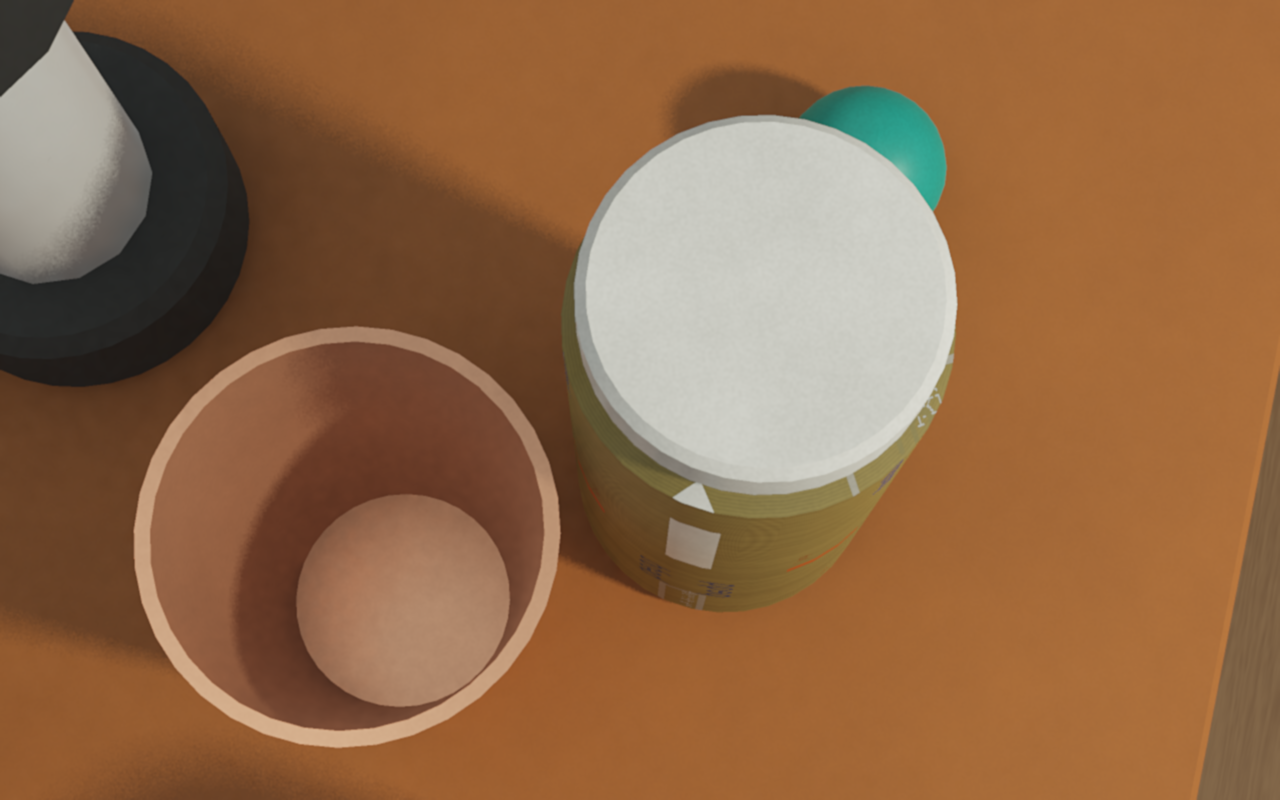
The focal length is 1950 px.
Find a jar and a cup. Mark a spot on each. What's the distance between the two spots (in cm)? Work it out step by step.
Jar: pixel (751, 355), depth ≈ 32.4 cm
Cup: pixel (347, 537), depth ≈ 46.8 cm
Offset in the image plane ≈ 9.8 cm
Depth offset = 46.8 - 32.4 = 14.4 cm
Distance = √(offset in the image plane² + depth offset²) = √(9.8² + 14.4²) = 17.4 cm
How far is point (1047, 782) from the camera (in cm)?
45.9
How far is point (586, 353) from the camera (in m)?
0.33
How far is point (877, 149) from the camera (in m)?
0.45
